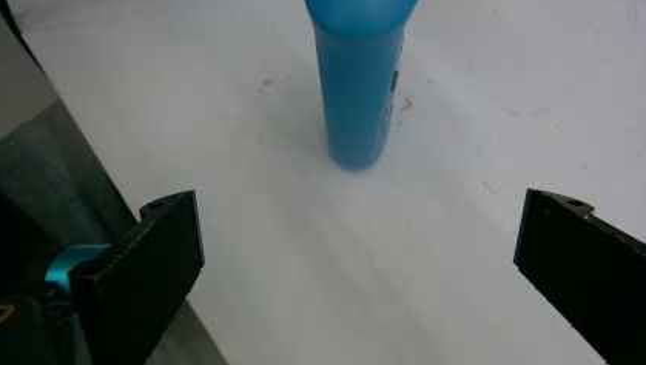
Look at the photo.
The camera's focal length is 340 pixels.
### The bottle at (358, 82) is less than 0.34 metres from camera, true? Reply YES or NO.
YES

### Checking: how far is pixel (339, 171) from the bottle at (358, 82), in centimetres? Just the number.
12.4

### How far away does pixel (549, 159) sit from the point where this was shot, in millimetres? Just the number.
274

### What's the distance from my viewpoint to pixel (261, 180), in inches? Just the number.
11.2

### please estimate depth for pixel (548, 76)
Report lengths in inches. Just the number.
11.7

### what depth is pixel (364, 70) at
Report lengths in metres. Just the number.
0.156

